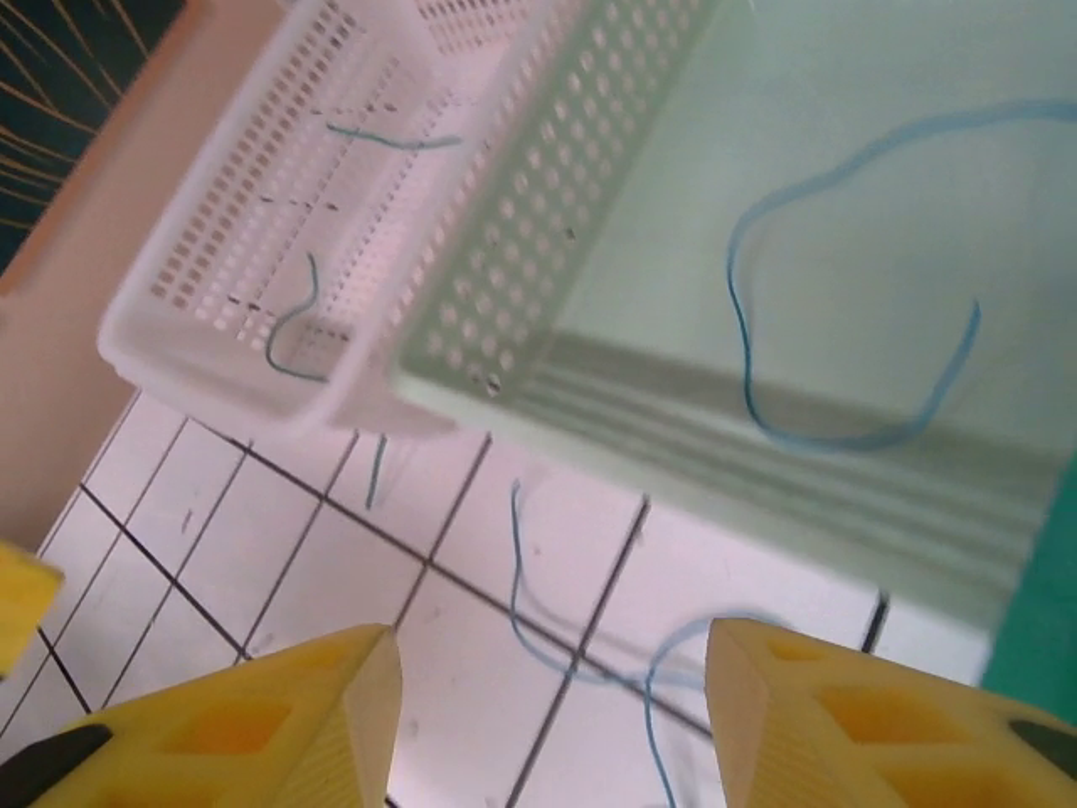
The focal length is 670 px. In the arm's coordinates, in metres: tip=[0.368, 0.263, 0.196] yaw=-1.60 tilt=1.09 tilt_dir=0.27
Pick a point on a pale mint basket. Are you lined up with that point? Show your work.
Pale mint basket: pixel (569, 329)
Spot straight below the gripper: (807, 744)
Gap right in the image ≈ -0.077 m
Gap up in the image ≈ 0.200 m
Image right, in the arm's axes = (cos(yaw), sin(yaw)) = (cos(-1.60), sin(-1.60)) = (-0.029, -1.000)
Image up, in the arm's axes = (-sin(yaw), cos(yaw)) = (1.000, -0.029)
Move = gap right × image right + gap up × image up = -0.077 × (-0.029, -1.000) + 0.200 × (1.000, -0.029) = (0.202, 0.071) m
Target = tip + move = (0.368, 0.263) + (0.202, 0.071) = (0.570, 0.334) m
Length of the move = √(0.202² + 0.071²) = 0.214 m
Lined up (within 0.02 m)? 0.214 ≥ 0.02, so no
